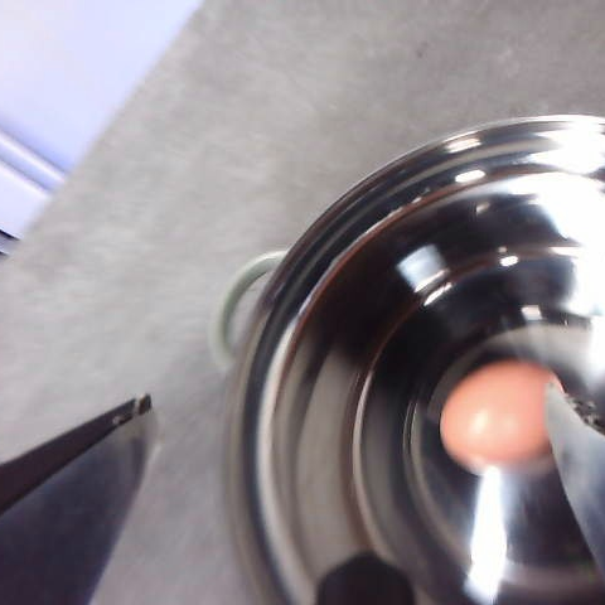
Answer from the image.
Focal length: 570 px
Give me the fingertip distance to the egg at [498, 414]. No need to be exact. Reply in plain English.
The gap is 0.13 metres.
